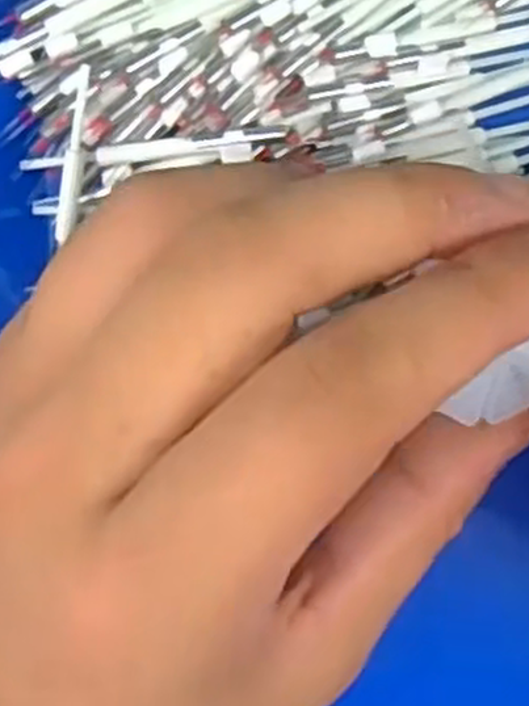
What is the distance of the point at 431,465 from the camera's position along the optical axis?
0.592 feet

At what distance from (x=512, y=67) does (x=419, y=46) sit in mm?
28

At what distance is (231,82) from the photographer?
0.238 meters

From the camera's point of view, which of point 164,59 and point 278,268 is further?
point 164,59

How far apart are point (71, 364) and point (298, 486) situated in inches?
1.66

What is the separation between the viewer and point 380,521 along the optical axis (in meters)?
0.181

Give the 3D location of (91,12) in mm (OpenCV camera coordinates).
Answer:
(-42, -83, 228)

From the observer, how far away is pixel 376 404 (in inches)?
5.36

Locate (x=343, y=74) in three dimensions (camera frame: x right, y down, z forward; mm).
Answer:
(20, -72, 240)

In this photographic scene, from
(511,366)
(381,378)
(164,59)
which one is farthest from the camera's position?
(164,59)

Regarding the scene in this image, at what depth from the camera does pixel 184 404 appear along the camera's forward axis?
0.479 ft

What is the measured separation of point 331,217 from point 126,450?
46 millimetres

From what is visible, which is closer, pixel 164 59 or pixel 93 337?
pixel 93 337

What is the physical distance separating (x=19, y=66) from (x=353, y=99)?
0.271 feet

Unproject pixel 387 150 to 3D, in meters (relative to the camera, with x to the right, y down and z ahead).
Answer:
(0.032, -0.052, 0.240)

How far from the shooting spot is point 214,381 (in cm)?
14.5

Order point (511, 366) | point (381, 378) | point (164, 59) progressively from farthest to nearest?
point (164, 59) → point (511, 366) → point (381, 378)

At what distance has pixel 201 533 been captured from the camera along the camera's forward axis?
5.49 inches

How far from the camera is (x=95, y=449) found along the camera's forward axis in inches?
5.81

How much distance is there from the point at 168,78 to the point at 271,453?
13.0 cm

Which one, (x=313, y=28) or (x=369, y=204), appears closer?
(x=369, y=204)

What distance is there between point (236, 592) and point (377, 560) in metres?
0.046

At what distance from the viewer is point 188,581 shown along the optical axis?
0.460ft
